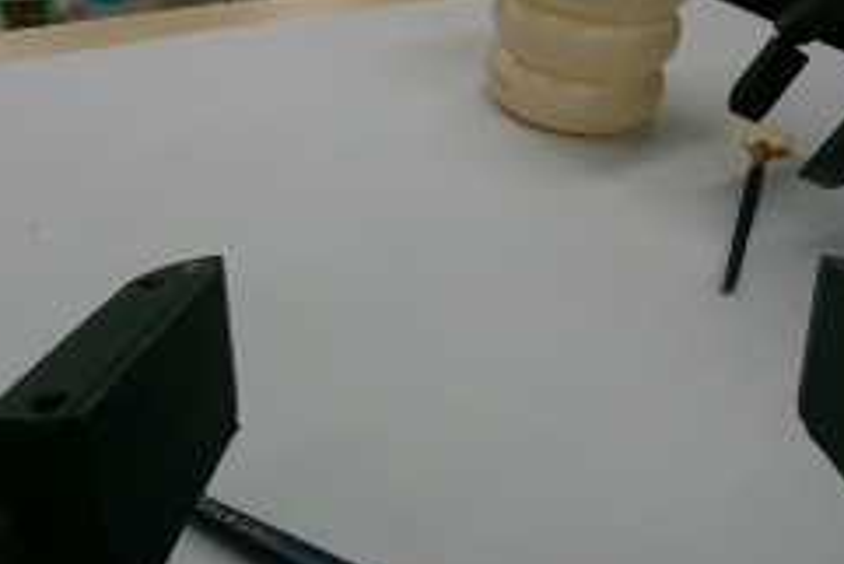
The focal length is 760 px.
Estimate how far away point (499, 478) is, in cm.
23.0
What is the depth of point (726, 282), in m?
0.319
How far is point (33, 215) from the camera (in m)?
0.305
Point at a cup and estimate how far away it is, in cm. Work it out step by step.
Pixel: (586, 19)
Opposite edges: (494, 4), (676, 40)
Size in the image = √((676 - 494)² + (40 - 4)²) = 186 px
Actual size ≈ 9.6 cm
Depth = focal length · actual size / size in the image = 760 · 9.6 / 186 = 39.2 cm
